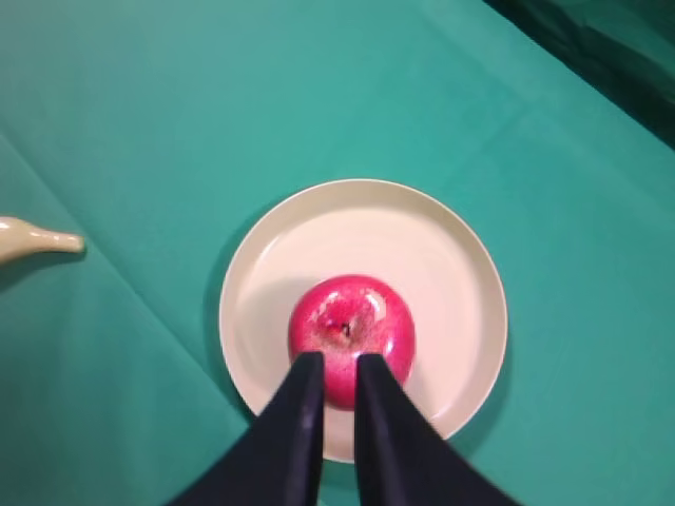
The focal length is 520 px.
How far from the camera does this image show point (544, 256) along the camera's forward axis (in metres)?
0.367

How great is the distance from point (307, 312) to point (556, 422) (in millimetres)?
179

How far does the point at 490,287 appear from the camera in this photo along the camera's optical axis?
0.344 m

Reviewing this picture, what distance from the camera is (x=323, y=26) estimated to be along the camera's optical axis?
1.415 feet

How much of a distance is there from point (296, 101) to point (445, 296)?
0.190 m

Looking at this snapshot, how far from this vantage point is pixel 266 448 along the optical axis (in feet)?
0.259

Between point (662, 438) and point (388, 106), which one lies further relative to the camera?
point (388, 106)

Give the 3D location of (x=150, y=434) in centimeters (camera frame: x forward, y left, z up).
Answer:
(33.4, 11.8, -12.1)

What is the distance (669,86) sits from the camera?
15.66 inches

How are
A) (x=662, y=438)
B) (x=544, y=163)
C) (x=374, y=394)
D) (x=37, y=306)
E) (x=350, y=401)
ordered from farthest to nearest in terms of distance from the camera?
(x=544, y=163) > (x=37, y=306) > (x=662, y=438) > (x=350, y=401) > (x=374, y=394)

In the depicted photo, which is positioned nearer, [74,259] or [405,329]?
[405,329]

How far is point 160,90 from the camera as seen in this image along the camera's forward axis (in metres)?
0.414

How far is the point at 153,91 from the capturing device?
414 millimetres

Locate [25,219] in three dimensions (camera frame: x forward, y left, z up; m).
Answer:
(0.380, 0.224, 0.018)

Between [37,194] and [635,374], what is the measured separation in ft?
1.426

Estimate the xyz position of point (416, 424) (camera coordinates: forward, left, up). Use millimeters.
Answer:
(87, -13, -30)

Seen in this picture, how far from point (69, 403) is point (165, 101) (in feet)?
0.753

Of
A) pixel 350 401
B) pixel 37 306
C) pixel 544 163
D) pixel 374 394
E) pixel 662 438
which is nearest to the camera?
pixel 374 394

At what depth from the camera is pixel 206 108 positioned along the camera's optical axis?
0.408 m

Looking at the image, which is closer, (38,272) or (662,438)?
(662,438)

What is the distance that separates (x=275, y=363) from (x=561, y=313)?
195 mm

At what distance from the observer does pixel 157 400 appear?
0.340m

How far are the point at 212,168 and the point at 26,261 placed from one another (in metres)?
0.145
